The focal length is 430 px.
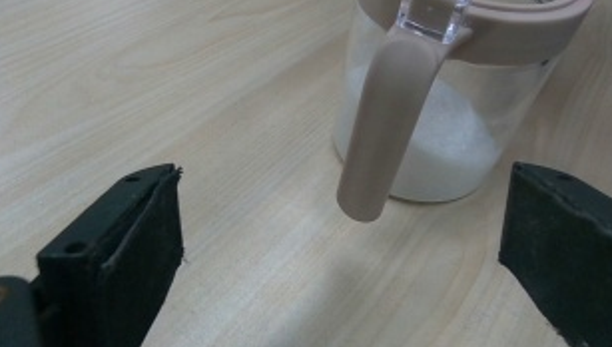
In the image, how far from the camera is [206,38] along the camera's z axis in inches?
10.26

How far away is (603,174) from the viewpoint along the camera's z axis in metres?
0.213

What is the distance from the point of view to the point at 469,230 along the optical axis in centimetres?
18.5

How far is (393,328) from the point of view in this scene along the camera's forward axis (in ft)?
0.503

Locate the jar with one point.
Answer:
(459, 66)

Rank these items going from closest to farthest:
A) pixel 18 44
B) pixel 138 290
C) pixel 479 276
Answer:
pixel 138 290 < pixel 479 276 < pixel 18 44

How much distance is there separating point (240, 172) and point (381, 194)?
74 millimetres

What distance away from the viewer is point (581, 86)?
26.3 centimetres

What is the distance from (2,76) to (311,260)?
0.185m

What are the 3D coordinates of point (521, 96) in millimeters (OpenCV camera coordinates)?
(77, -27, 152)

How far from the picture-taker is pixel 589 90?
261 mm

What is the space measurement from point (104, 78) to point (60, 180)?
7.0 cm

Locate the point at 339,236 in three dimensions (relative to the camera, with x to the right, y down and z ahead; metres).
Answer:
(0.014, 0.025, 0.177)

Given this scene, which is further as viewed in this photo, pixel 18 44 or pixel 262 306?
pixel 18 44

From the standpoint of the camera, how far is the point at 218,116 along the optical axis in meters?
0.216

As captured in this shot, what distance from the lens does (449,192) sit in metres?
0.185

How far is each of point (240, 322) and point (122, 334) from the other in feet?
0.265

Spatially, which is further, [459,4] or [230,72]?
[230,72]
